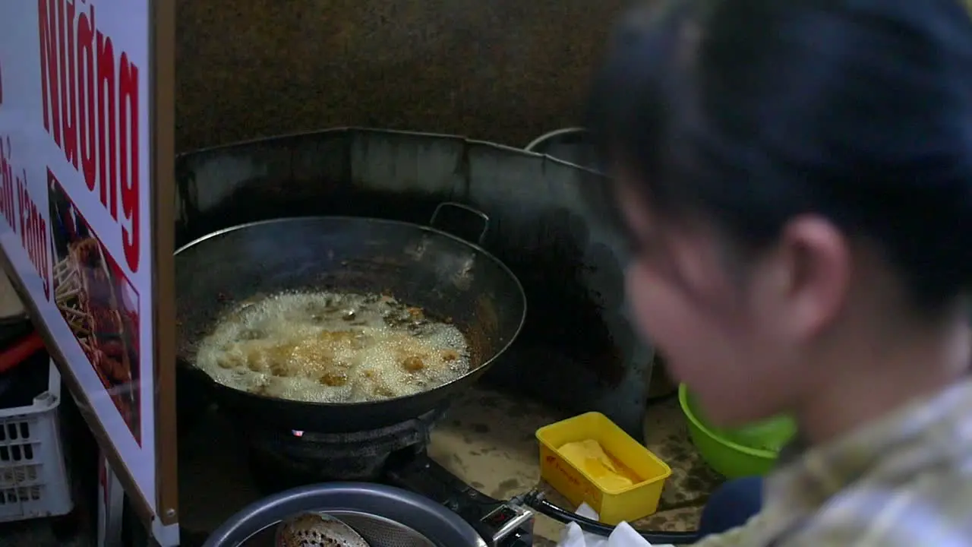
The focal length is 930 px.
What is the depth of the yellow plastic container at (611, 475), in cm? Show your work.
Edge pixels: (541, 426), (653, 513)
Physical size ≈ 22.1 cm
Size in the image = √((653 - 541)² + (513 - 426)²) = 142 px
Depth = focal length · physical size / size in the image = 930 · 22.1 / 142 = 144.7 cm
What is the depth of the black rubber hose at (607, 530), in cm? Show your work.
Edge pixels: (522, 499), (694, 542)
Physical size ≈ 24.7 cm
Size in the image = √((694 - 522)² + (542 - 499)²) = 177 px
Depth = focal length · physical size / size in the image = 930 · 24.7 / 177 = 129.8 cm
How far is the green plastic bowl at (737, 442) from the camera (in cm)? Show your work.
Edge pixels: (677, 398), (795, 432)
Physical size ≈ 19.3 cm
Size in the image = √((795 - 677)² + (432 - 398)²) = 123 px
Depth = focal length · physical size / size in the image = 930 · 19.3 / 123 = 145.9 cm
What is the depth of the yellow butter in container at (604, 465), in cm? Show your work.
Edge pixels: (570, 442), (627, 489)
Physical size ≈ 11.6 cm
Size in the image = √((627 - 570)² + (489 - 442)²) = 74 px
Depth = focal length · physical size / size in the image = 930 · 11.6 / 74 = 145.8 cm
